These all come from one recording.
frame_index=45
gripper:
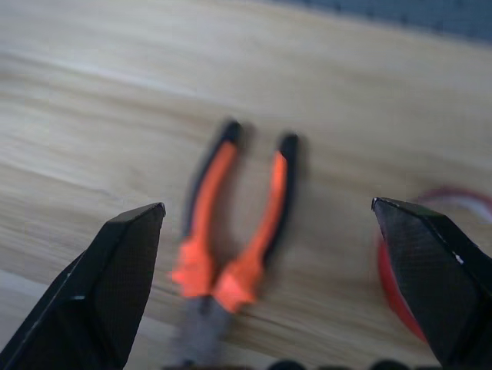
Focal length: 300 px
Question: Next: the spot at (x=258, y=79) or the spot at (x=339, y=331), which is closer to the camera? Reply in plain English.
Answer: The nearer to the camera, of the spot at (x=258, y=79) and the spot at (x=339, y=331), is the spot at (x=339, y=331).

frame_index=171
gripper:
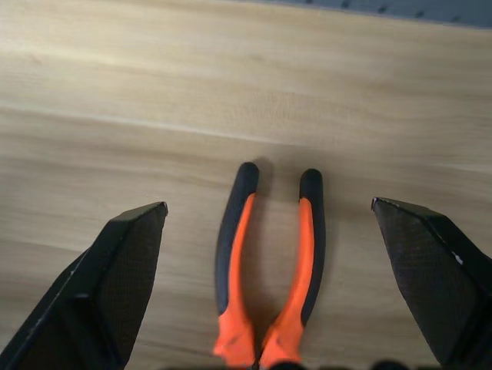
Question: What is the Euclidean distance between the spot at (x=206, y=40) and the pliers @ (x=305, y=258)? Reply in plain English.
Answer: Measured point to point, the spot at (x=206, y=40) and the pliers @ (x=305, y=258) are 151 mm apart.

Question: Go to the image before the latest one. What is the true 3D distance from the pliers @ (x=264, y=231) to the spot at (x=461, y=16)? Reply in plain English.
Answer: The estimated distance from the spot at (x=461, y=16) to the pliers @ (x=264, y=231) is 203 mm.

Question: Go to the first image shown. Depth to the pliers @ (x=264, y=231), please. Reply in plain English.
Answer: Seen from the camera, the pliers @ (x=264, y=231) lie at a depth of 157 mm.

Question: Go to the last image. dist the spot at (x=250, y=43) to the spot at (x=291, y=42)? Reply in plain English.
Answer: The Euclidean distance from the spot at (x=250, y=43) to the spot at (x=291, y=42) measures 27 mm.

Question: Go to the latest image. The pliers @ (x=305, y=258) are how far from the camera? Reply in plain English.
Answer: The depth of the pliers @ (x=305, y=258) is 154 mm.

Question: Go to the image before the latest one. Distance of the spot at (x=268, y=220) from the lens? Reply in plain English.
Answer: The camera is separated from the spot at (x=268, y=220) by 159 mm.

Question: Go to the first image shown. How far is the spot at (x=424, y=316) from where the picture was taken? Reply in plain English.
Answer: The distance from the camera to the spot at (x=424, y=316) is 76 mm.

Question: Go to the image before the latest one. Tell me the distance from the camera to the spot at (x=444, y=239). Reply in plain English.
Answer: The z-distance from the camera to the spot at (x=444, y=239) is 71 mm.

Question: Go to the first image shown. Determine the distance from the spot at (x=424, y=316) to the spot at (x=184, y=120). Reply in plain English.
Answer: The spot at (x=424, y=316) and the spot at (x=184, y=120) are 164 mm apart.

